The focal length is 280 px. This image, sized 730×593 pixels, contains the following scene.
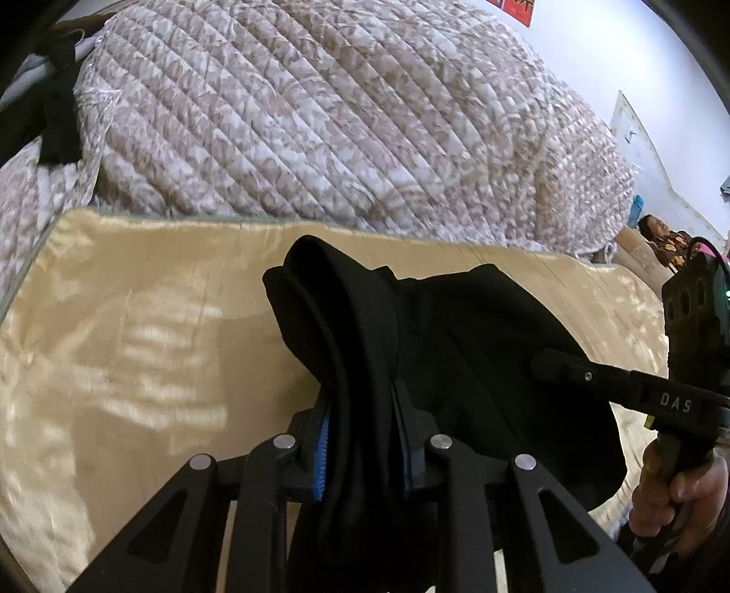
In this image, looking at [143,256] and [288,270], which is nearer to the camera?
[288,270]

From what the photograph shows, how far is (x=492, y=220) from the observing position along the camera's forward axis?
1.678ft

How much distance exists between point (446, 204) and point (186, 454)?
1.649 ft

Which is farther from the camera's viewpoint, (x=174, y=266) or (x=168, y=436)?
(x=174, y=266)

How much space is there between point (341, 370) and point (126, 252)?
30.9 cm

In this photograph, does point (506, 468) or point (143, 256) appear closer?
point (506, 468)

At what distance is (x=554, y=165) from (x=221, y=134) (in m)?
0.60

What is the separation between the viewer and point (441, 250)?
410 mm

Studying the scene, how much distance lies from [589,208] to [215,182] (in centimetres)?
91.9

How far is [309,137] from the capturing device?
1.107 ft

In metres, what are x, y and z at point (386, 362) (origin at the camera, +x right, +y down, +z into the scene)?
(0.011, 0.022, 0.116)

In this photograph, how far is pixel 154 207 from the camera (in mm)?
307

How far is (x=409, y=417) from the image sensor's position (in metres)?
0.09

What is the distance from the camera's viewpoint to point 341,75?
0.29m

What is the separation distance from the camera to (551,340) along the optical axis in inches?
6.23

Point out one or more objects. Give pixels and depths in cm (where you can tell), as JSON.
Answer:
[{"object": "quilted beige-and-white blanket", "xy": [320, 114], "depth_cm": 32.7}, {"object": "black pants", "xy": [456, 347]}, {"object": "white wall", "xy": [639, 55]}, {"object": "golden satin sheet", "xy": [137, 347], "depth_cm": 17.8}]

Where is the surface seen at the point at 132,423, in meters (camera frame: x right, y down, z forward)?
(-0.164, 0.080, 0.138)

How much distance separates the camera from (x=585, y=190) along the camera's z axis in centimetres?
52.8
